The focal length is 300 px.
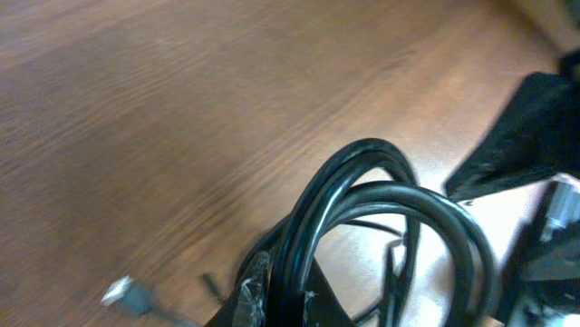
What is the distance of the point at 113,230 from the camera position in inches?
11.27

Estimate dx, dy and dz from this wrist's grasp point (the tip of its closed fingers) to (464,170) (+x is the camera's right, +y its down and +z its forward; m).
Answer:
(0.099, -0.030, 0.070)

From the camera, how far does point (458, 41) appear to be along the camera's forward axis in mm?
557

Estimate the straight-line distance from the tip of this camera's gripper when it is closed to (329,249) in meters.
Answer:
0.26

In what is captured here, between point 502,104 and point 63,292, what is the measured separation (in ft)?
2.25

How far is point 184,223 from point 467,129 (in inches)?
17.89

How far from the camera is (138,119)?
0.33 meters

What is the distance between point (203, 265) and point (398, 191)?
251 millimetres

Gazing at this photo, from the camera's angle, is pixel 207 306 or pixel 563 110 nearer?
pixel 563 110

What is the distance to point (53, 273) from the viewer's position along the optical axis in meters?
0.26

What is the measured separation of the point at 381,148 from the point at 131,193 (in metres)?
0.28

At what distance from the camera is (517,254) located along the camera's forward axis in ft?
1.39

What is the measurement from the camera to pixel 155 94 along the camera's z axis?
0.35 m

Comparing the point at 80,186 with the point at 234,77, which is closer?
the point at 80,186

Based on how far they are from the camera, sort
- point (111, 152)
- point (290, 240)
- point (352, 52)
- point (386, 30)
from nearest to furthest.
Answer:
point (290, 240) < point (111, 152) < point (352, 52) < point (386, 30)

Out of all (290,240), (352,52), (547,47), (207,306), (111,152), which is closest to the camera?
(290,240)

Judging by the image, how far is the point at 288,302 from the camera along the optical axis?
71mm

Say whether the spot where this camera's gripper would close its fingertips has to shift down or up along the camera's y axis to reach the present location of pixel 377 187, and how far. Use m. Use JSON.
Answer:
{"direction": "up", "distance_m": 0.026}

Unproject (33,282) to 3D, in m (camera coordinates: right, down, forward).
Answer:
(-0.225, 0.103, 0.255)

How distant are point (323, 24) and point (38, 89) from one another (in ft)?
1.26

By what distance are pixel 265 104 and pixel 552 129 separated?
11.51 inches

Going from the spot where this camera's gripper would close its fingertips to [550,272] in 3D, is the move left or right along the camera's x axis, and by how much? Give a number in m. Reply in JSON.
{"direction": "right", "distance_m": 0.118}

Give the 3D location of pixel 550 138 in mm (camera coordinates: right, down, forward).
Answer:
(146, -14, 164)

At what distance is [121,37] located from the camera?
0.36 m

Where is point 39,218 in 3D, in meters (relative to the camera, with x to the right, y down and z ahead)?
(-0.235, 0.051, 0.272)

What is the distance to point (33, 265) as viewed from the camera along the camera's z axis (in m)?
0.26

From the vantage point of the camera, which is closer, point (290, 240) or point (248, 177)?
point (290, 240)
